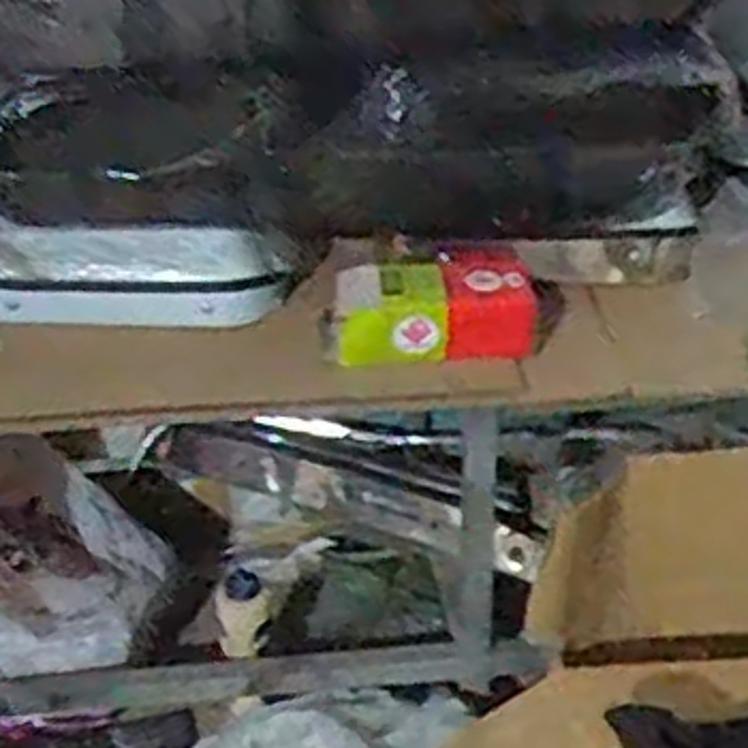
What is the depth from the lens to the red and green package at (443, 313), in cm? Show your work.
Opposite edges: (326, 312), (562, 301)
True size across the line of sight ≈ 19.5 cm
Size in the image = √((562 − 326)² + (312 − 301)²) = 236 px
Focal length ≈ 1270 px
Depth = focal length × true size ÷ size in the image = 1270 × 19.5 ÷ 236 = 104.9 cm
